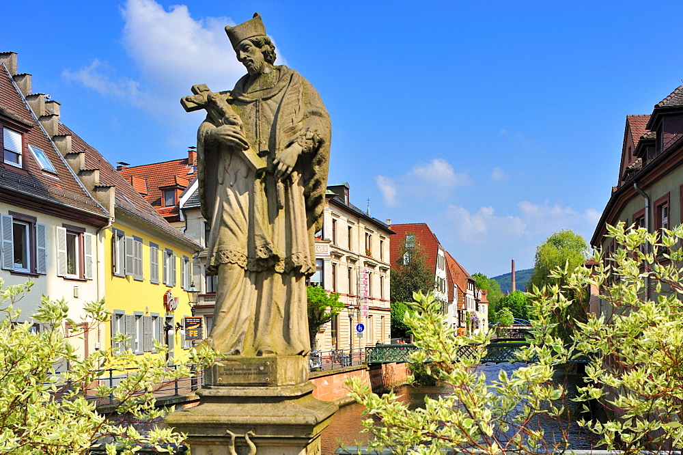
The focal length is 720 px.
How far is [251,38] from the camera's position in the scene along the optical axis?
5.07 meters

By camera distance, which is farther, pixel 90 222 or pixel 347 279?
pixel 347 279

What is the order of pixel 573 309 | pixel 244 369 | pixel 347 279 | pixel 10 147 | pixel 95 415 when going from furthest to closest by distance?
pixel 347 279
pixel 573 309
pixel 10 147
pixel 244 369
pixel 95 415

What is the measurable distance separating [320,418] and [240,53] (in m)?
2.56

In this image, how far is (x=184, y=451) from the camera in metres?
4.52

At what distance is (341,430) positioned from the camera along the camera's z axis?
2511 centimetres

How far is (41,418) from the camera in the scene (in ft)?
11.9

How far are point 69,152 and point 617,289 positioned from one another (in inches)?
924

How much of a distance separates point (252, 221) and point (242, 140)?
554mm

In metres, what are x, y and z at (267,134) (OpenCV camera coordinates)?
(-0.51, -0.64, 4.97)

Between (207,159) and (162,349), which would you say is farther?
(207,159)

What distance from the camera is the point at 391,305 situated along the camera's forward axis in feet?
200

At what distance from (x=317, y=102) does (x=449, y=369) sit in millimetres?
2397

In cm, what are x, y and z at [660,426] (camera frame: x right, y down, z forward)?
(149, 93, 334)

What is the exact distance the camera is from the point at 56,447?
366 centimetres

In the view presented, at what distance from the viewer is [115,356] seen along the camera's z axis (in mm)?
4113

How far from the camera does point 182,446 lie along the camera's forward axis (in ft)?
14.9

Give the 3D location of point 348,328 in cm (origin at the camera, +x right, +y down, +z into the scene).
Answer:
(49, 684, 4859)

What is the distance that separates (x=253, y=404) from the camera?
14.5ft

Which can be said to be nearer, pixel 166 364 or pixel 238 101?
pixel 166 364

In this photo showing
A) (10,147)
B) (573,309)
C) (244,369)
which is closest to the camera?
(244,369)

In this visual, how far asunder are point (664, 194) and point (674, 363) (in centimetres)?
1627

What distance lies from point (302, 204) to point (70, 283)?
19121 millimetres
